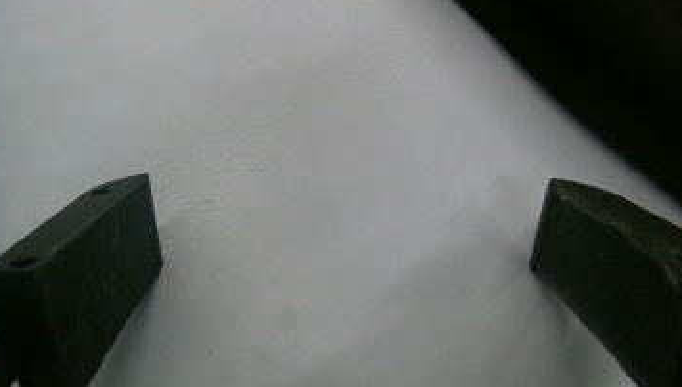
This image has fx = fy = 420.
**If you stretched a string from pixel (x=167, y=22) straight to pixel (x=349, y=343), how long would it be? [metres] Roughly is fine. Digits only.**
0.11

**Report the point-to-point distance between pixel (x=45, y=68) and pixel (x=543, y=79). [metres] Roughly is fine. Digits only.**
0.15

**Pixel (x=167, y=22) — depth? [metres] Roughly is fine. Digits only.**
0.13

